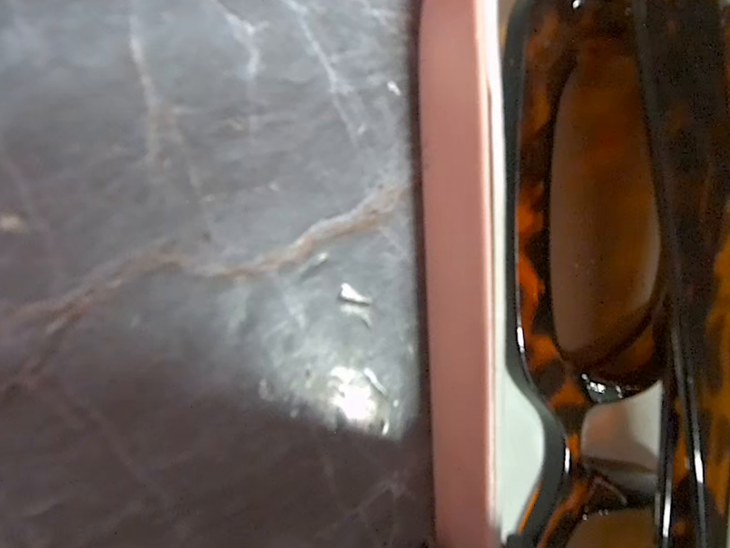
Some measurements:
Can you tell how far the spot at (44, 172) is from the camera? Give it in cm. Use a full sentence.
The picture puts the spot at (44, 172) at a depth of 7.2 cm.
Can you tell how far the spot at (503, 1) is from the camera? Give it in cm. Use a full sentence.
The picture puts the spot at (503, 1) at a depth of 8.0 cm.
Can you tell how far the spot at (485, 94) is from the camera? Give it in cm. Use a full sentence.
The picture puts the spot at (485, 94) at a depth of 7.7 cm.
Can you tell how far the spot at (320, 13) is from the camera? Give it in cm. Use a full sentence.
The picture puts the spot at (320, 13) at a depth of 7.9 cm.
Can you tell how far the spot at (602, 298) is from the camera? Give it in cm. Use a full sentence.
The picture puts the spot at (602, 298) at a depth of 10.1 cm.
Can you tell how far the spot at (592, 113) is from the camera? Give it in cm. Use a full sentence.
The picture puts the spot at (592, 113) at a depth of 9.2 cm.
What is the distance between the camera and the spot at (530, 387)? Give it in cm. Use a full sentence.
Measured from the camera, the spot at (530, 387) is 9.8 cm away.
